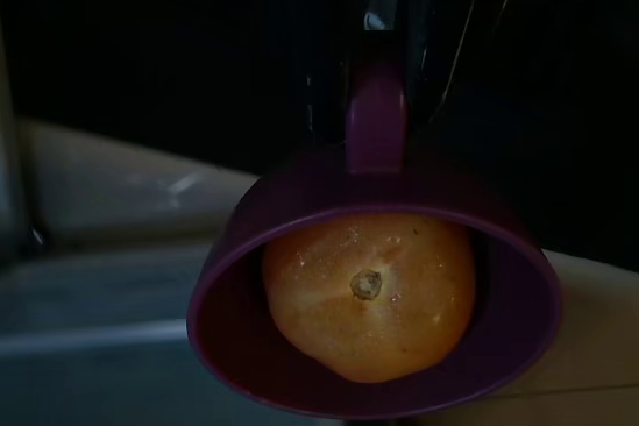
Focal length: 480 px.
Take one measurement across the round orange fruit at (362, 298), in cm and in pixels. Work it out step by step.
Physical span ≈ 6.2 cm
Edges: (268, 298), (474, 298)
Apparent span = 474 - 268 = 206 px
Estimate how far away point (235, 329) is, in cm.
15.1
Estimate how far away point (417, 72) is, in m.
0.076
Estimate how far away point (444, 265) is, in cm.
13.2
